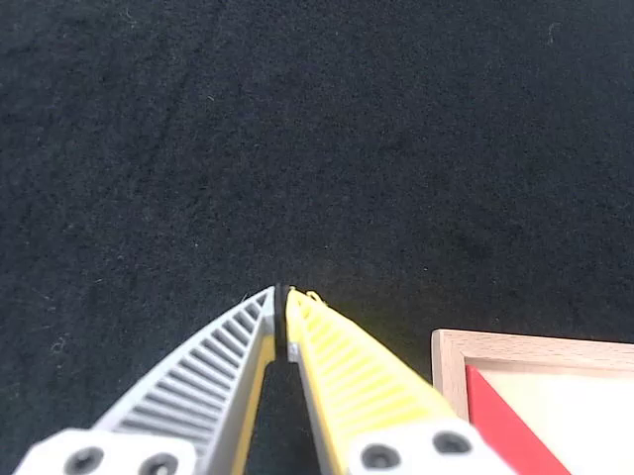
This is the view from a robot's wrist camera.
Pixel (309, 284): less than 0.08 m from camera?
no
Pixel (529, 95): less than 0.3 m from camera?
yes
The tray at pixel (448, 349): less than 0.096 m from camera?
no
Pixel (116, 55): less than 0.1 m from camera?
no
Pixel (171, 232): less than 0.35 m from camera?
yes
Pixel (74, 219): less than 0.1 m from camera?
no
